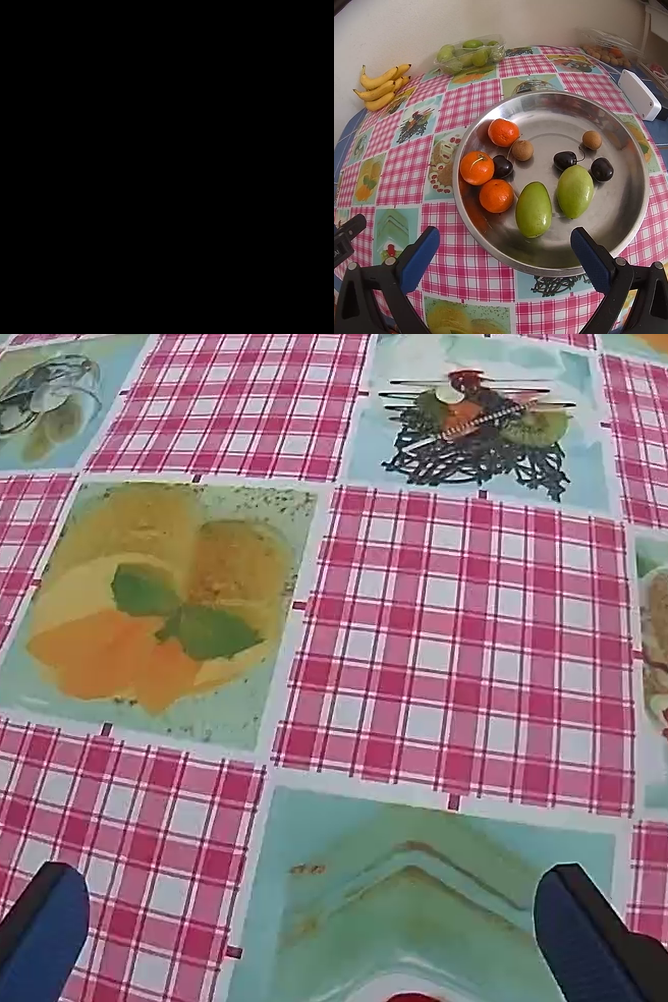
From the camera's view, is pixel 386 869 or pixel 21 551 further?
pixel 21 551

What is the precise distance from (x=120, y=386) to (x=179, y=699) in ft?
0.66

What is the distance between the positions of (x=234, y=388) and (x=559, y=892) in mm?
283

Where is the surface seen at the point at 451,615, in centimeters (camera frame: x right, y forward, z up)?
(4.3, 22.8, 1.9)

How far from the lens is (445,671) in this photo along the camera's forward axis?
0.714ft

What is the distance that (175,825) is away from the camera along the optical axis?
7.81 inches

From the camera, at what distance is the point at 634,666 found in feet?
0.70

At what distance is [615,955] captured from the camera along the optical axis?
0.08 metres

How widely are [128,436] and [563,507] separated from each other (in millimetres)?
209

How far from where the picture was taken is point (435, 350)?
29.8 centimetres

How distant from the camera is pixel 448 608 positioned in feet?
0.75

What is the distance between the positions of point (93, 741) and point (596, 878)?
0.589 feet

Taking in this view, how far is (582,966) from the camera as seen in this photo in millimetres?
87

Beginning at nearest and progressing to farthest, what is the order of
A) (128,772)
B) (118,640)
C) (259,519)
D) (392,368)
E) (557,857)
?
(557,857) → (128,772) → (118,640) → (259,519) → (392,368)

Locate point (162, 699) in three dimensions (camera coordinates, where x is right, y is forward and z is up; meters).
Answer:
(-0.062, 0.220, -0.011)

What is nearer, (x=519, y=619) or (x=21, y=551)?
(x=519, y=619)

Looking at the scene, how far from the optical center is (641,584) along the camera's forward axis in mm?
228

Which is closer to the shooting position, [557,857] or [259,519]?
[557,857]

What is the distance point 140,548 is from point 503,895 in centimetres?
19.5

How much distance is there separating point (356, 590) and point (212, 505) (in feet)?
0.25

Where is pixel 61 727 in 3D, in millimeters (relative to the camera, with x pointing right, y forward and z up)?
(-102, 218, -22)

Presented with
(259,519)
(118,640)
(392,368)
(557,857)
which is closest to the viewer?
(557,857)

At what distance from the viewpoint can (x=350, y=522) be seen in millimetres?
250
